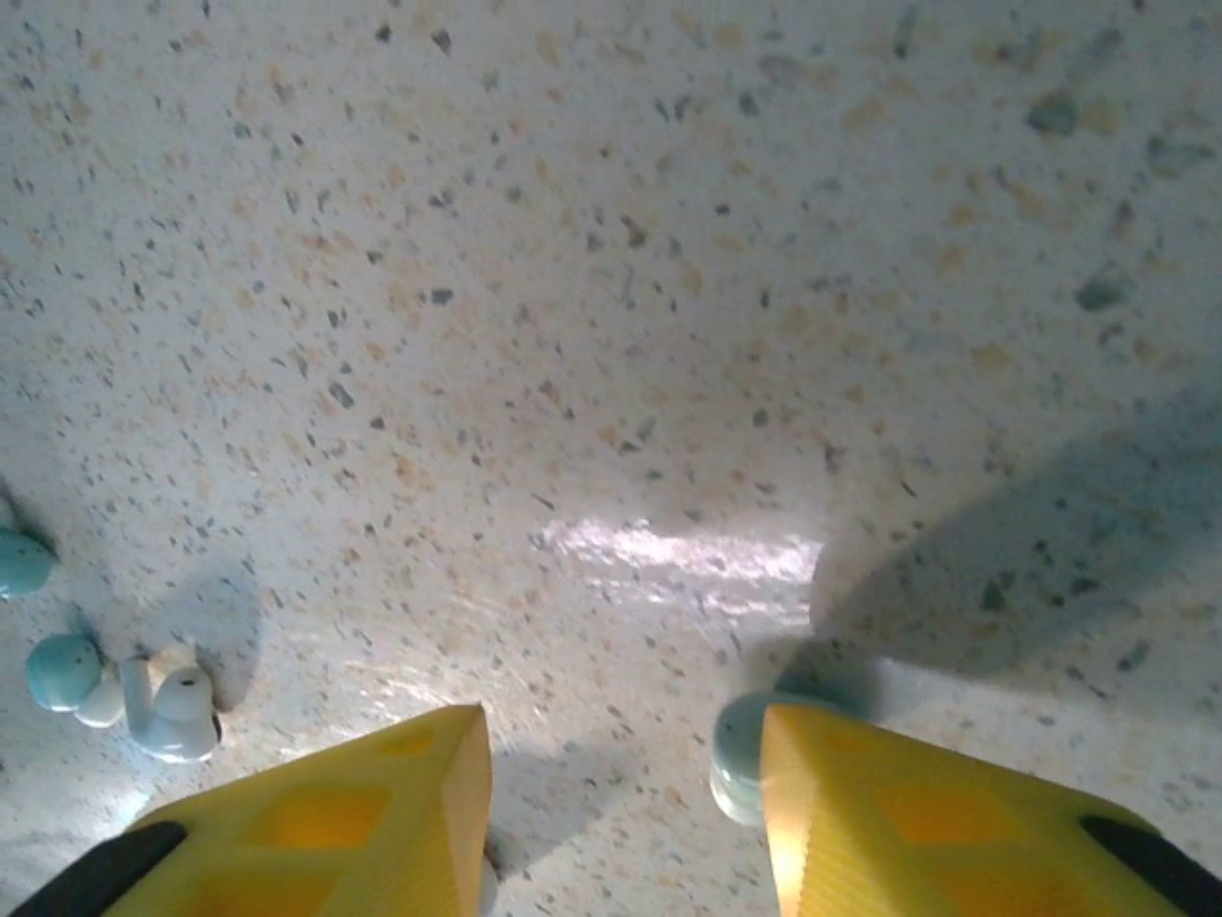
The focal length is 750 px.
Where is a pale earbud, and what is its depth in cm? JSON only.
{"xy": [176, 726], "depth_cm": 17.3}
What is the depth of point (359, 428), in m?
0.121
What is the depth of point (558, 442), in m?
0.106
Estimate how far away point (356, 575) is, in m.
0.138
